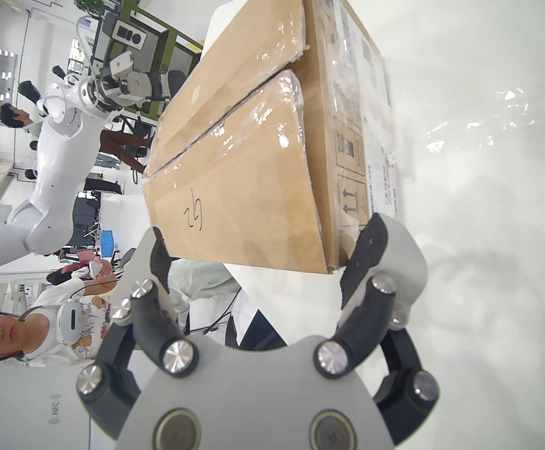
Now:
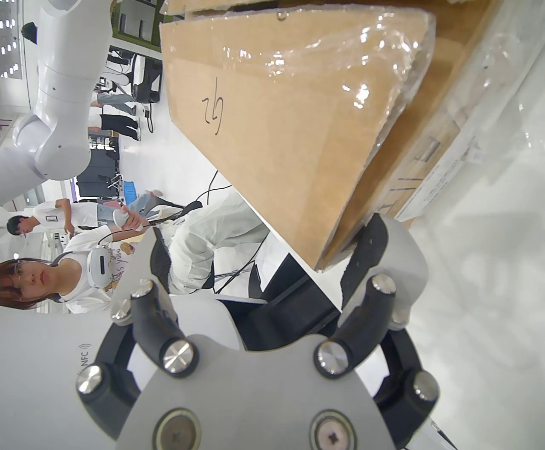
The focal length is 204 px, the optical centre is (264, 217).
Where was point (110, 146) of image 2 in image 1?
[92, 195]
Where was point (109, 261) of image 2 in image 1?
[80, 316]
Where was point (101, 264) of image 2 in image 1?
[72, 319]
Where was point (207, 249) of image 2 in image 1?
[182, 301]
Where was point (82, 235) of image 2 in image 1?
[54, 287]
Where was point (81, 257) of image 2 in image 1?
[50, 311]
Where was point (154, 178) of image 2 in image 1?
[134, 228]
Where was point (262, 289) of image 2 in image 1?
[238, 343]
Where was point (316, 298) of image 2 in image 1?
hidden
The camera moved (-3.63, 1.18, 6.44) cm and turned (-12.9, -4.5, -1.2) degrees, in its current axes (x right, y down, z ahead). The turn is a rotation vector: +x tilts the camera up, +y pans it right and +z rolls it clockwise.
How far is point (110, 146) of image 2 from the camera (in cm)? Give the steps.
Same point in image 1: (92, 195)
Lens distortion: small
Corrected for the turn = (92, 195) rotated by (12.9, 4.5, 1.2) degrees = (111, 146)
Parallax in x = 111 - 110 = 1 px, too small to triangulate
Estimated depth ~ 484.3 cm
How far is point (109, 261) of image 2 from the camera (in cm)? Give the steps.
Same point in image 1: (80, 316)
Lens distortion: too large to triangulate
Estimated depth ~ 86.1 cm
